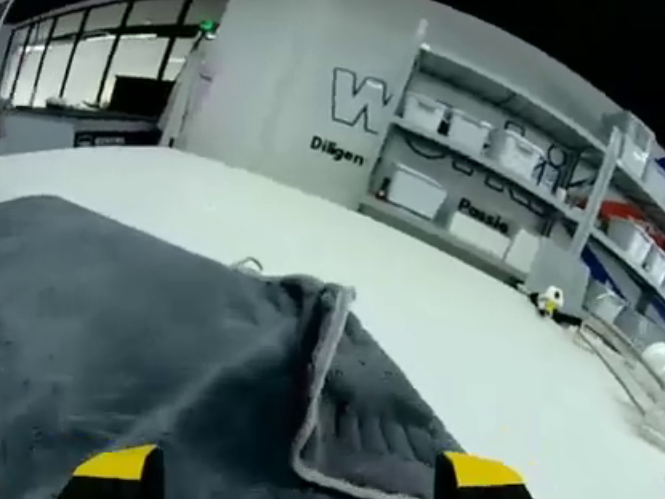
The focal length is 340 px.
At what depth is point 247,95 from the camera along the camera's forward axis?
103.92 inches

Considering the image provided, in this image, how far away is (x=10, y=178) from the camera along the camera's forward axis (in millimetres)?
406

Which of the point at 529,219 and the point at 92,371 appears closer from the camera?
the point at 92,371

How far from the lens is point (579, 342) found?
2.410 ft

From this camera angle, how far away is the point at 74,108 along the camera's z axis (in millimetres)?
2173

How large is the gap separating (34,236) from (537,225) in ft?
10.079

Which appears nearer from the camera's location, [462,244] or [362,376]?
[362,376]

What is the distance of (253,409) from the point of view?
0.613 ft

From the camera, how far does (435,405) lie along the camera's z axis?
0.278 metres

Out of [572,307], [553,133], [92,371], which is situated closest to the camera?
[92,371]

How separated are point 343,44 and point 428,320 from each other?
2.754m

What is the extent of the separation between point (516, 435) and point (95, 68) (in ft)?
17.963

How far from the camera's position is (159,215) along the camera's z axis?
1.520 feet

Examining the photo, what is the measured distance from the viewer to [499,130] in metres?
2.016

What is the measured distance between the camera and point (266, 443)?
0.168m

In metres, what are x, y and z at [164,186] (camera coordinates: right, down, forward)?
(-0.337, -0.138, 0.627)

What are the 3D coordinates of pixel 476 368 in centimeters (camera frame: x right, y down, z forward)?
(18.5, 14.1, 38.1)

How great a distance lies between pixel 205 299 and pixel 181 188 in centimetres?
45.9

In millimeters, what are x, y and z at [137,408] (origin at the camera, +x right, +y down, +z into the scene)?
(-109, 87, 152)

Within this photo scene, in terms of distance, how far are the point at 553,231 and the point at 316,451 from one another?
2.962 m

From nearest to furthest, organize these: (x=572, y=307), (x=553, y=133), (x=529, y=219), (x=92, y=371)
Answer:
(x=92, y=371)
(x=572, y=307)
(x=553, y=133)
(x=529, y=219)

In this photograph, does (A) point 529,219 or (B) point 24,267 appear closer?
(B) point 24,267

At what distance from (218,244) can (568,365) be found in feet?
2.261
